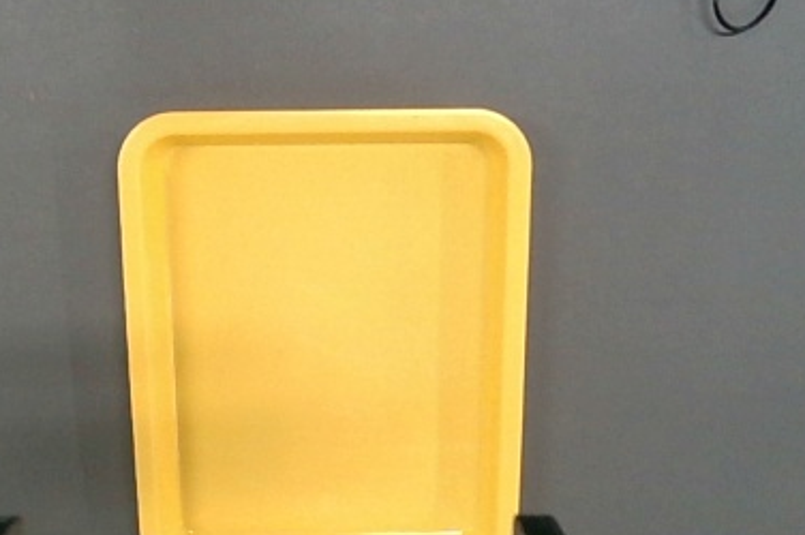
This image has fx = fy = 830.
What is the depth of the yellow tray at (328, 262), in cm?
54.8
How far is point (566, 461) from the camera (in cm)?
58.8
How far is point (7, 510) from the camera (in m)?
0.610
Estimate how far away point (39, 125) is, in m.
0.555
